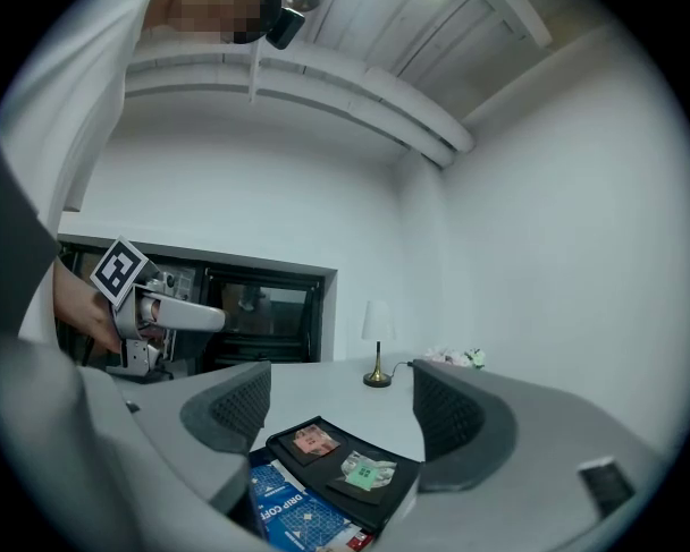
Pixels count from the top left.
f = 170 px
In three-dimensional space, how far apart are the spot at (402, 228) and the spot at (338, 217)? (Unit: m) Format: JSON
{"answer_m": 0.6}

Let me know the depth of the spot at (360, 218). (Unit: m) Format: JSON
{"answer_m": 1.3}

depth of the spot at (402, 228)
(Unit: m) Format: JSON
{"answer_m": 1.5}

